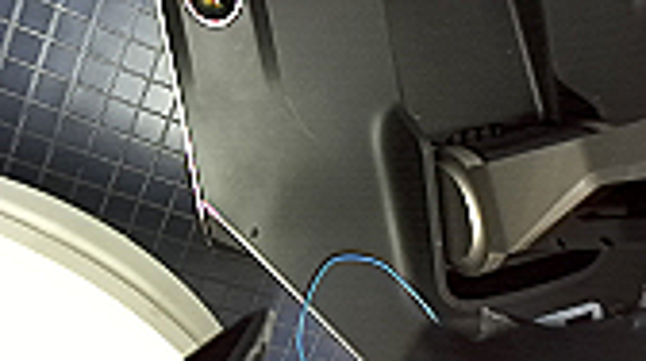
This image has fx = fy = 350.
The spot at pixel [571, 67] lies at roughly 16 in from the camera.
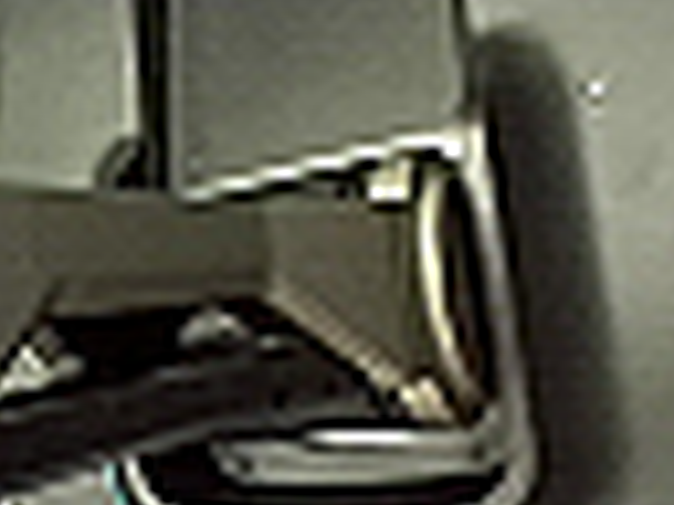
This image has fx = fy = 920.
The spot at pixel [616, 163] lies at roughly 18 in from the camera.
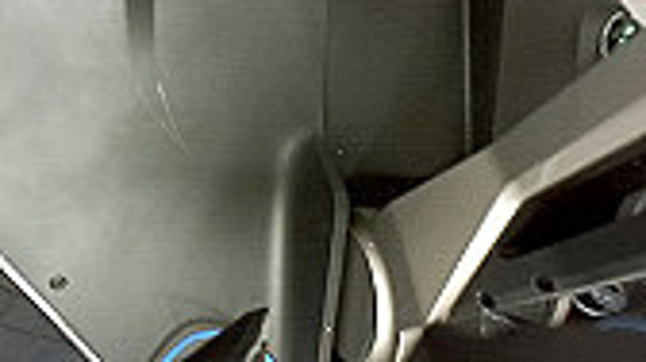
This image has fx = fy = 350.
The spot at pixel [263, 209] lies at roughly 10 in from the camera.
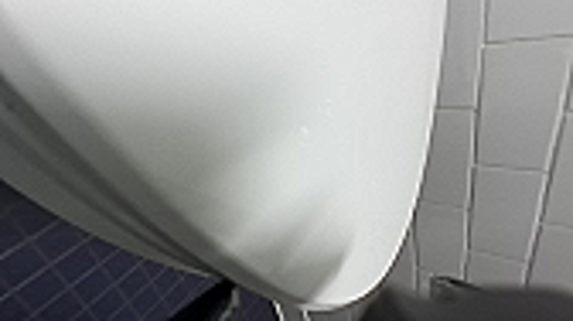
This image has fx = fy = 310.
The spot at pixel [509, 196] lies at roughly 15 in from the camera.
